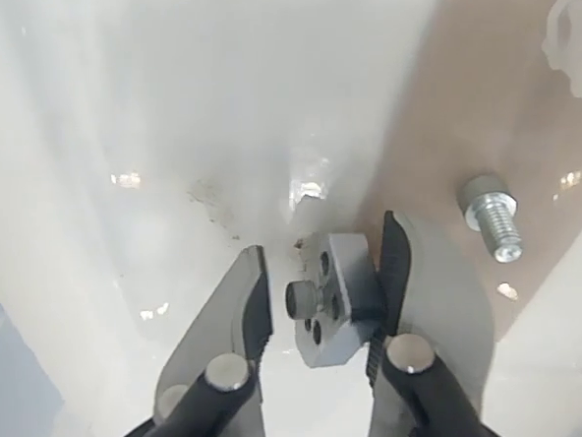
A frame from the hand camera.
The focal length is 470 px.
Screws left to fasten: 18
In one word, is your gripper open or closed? Open
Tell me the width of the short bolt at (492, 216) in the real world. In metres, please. approx. 0.012m
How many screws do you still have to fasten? 18 screws
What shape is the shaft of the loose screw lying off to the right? The screw's shaft is a threaded cylinder.
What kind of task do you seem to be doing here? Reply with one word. Assembly
